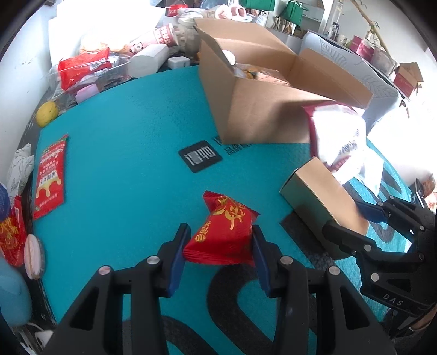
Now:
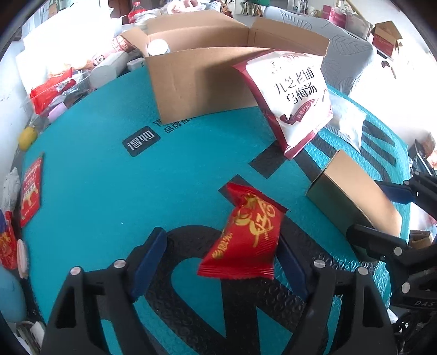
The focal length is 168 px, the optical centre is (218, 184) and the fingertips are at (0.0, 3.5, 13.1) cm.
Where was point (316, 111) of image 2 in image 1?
[350, 163]
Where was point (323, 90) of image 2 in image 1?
[362, 149]
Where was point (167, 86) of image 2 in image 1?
[244, 111]
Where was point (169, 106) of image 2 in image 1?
[238, 130]
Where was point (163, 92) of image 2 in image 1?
[238, 115]
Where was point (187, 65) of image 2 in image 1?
[270, 97]
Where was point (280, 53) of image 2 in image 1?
[340, 108]
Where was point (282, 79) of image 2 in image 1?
[335, 132]
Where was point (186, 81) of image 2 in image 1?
[261, 111]
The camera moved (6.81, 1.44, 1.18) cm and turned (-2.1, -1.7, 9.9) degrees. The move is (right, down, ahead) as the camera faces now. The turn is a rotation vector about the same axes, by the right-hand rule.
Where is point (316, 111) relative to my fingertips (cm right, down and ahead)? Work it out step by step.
In image 1: (350, 163)
Lens distortion: too large to triangulate
Estimated depth ~ 14.7 cm
Right of the camera ~ 10.7 cm
Down from the camera ~ -8.0 cm
From the fingertips = (right, down, depth) - fingertips = (10.7, -8.0, 14.7) - (0.0, 3.5, 13.1) = (10.7, -11.5, 1.6) cm
Between the fingers? no
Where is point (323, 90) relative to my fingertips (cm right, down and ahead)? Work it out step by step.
In image 1: (362, 149)
Lens distortion: too large to triangulate
Estimated depth ~ 13.6 cm
Right of the camera ~ 11.6 cm
Down from the camera ~ -10.4 cm
From the fingertips = (right, down, depth) - fingertips = (11.6, -10.4, 13.6) - (0.0, 3.5, 13.1) = (11.6, -13.9, 0.5) cm
Between the fingers? no
